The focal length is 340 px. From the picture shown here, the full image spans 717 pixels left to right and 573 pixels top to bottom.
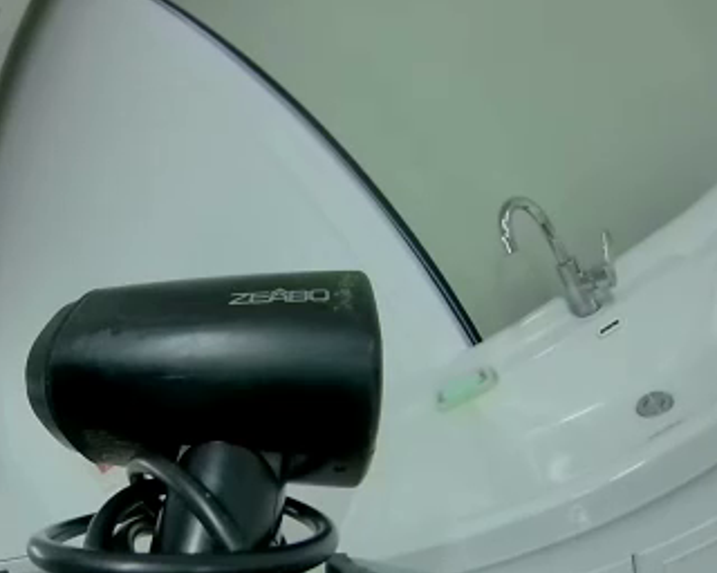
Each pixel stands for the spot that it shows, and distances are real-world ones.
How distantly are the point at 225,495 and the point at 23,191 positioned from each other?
1685 mm

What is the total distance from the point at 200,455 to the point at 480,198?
0.892 meters

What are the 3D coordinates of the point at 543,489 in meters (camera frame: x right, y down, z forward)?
(0.282, 0.259, 0.431)

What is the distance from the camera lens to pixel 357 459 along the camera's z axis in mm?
99

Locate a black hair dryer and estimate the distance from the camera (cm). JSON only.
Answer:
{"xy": [213, 379], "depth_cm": 8.8}

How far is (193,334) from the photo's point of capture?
0.303 ft

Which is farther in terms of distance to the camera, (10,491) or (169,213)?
(10,491)

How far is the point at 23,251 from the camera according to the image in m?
1.049

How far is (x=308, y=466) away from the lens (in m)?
0.096

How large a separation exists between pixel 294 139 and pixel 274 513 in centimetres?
82.7

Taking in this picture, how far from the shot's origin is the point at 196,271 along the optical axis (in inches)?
34.91

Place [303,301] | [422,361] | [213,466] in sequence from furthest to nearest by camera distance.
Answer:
[422,361], [303,301], [213,466]

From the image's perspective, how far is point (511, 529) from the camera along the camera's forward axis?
34.7 cm

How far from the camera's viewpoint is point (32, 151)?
0.963 meters

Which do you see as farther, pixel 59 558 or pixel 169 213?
pixel 169 213

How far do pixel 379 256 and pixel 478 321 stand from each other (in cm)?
31.0

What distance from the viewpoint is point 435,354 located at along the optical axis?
2.585 ft

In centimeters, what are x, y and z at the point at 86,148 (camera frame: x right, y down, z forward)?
(-84.6, -53.4, 91.0)
